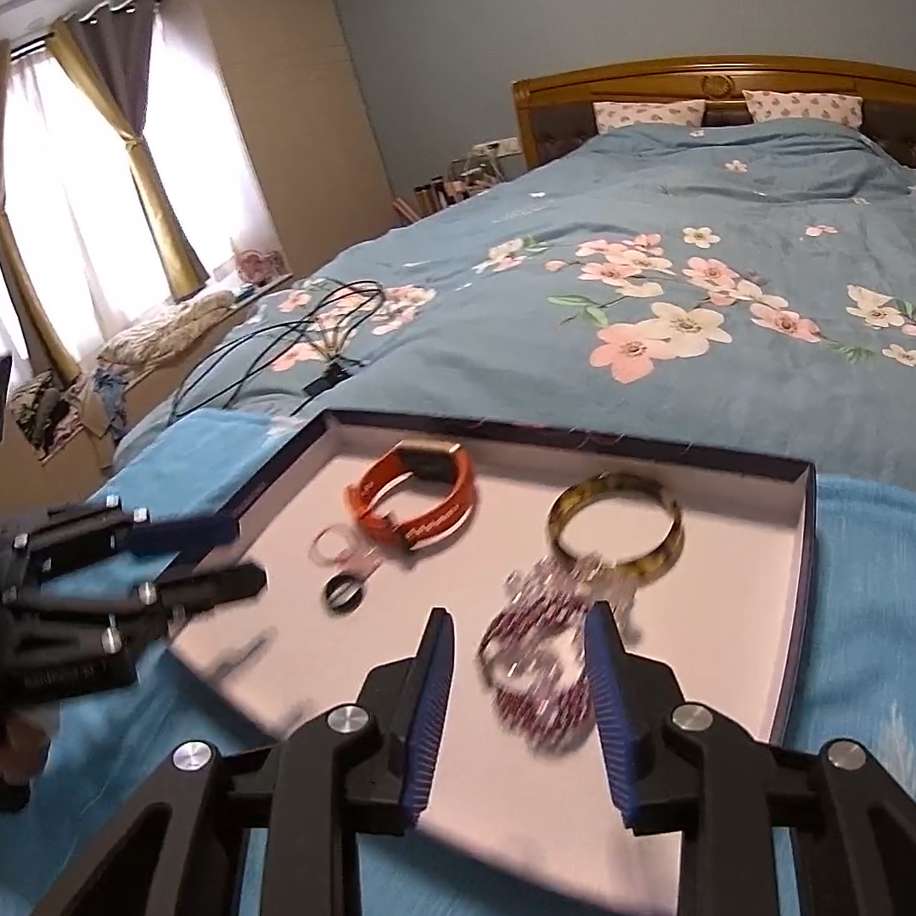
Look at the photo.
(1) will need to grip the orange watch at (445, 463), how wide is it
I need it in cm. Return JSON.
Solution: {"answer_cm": 6.7}
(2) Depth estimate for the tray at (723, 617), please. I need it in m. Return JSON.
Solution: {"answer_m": 0.190}
